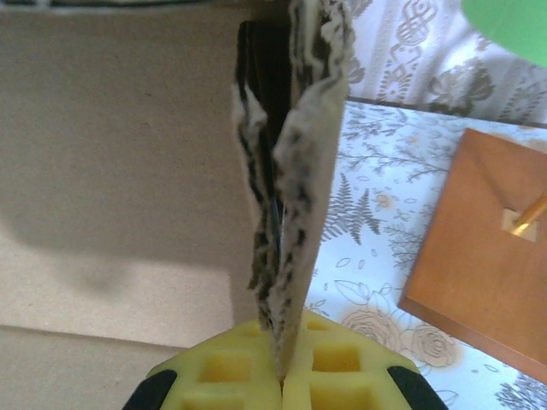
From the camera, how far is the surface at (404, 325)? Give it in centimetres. It's roughly 21.8 cm from the lens.
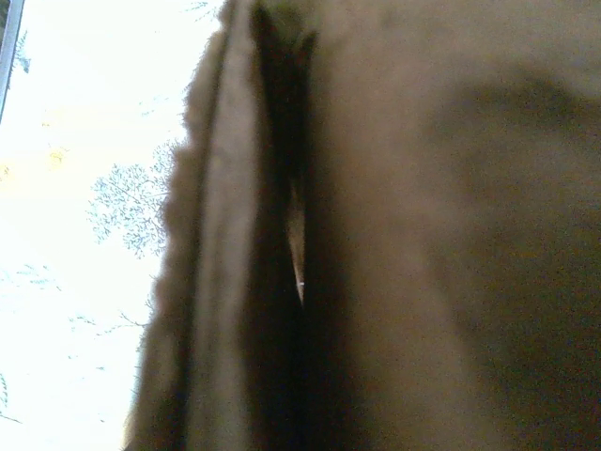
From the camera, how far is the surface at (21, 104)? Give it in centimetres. It's roughly 28.7 cm from the lens.
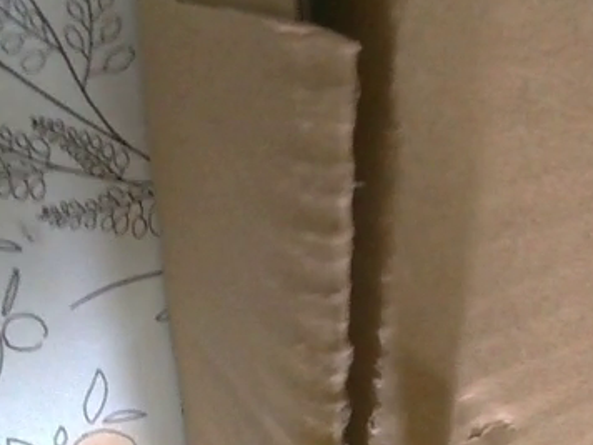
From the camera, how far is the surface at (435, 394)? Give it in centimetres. It's roughly 8.2 cm from the lens.
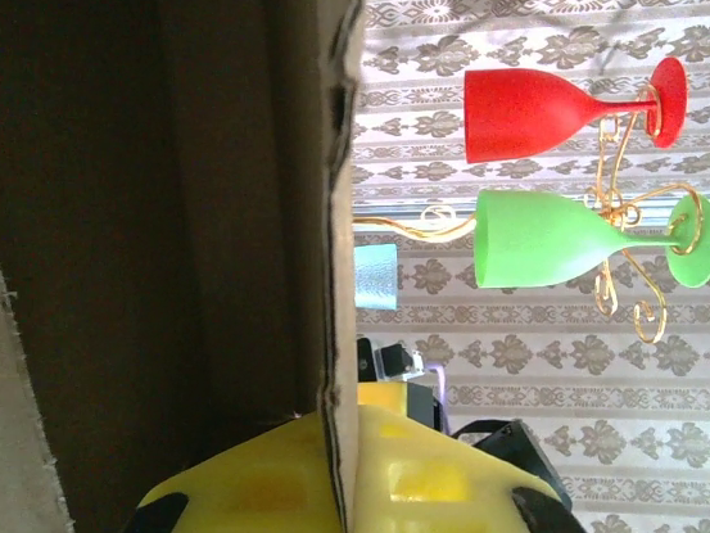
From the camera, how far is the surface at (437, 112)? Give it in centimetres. It's roughly 65.8 cm from the lens.
